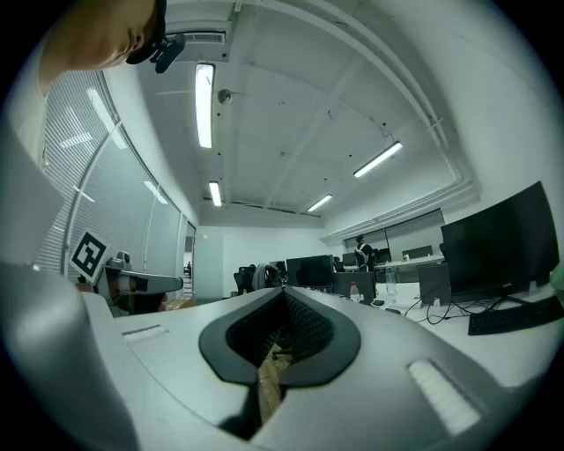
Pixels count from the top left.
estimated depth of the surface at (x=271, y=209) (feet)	18.2
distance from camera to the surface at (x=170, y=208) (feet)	7.2
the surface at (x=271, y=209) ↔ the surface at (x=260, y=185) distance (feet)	5.2
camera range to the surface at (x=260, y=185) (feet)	13.5
